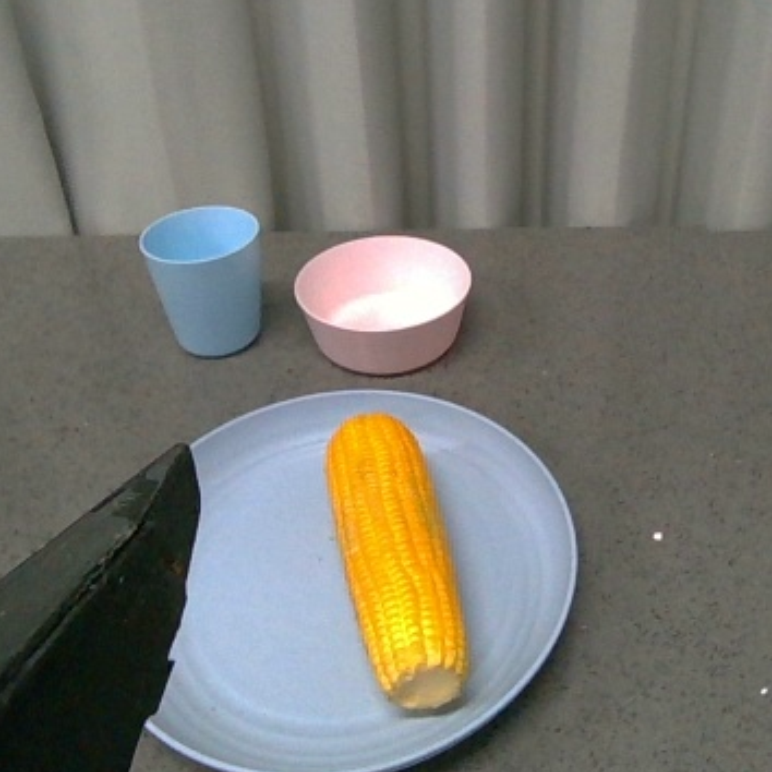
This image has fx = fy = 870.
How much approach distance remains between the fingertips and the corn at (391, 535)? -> Approximately 0.200 meters
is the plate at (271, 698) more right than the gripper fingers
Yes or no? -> No
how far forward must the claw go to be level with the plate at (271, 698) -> Approximately 0.150 meters
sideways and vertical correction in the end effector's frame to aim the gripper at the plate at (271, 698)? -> 0.090 meters left; 0.271 meters down
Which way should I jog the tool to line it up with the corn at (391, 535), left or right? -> Left
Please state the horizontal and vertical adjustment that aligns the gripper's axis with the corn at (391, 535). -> 0.041 meters left; 0.226 meters down
